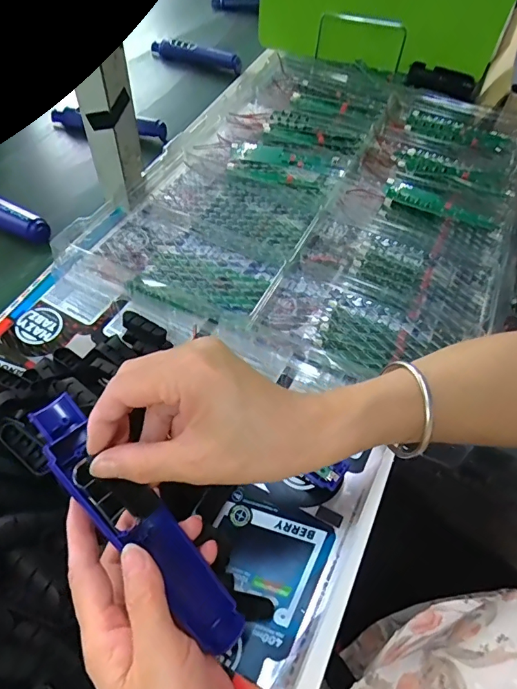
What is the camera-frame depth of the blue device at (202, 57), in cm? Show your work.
Edges: (151, 46), (242, 65)
Real size across the view ≈ 16.9 cm
Size in the image = √((242 − 151)² + (65 − 46)²) = 93 px
Focal length ≈ 450 px
Depth = focal length × real size ÷ size in the image = 450 × 16.9 ÷ 93 = 81.8 cm
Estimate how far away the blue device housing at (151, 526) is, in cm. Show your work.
Edges: (40, 408), (236, 643)
Real size across the view ≈ 18.1 cm
Size in the image = √((236 − 40)² + (643 − 408)²) = 306 px
Depth = focal length × real size ÷ size in the image = 450 × 18.1 ÷ 306 = 26.6 cm
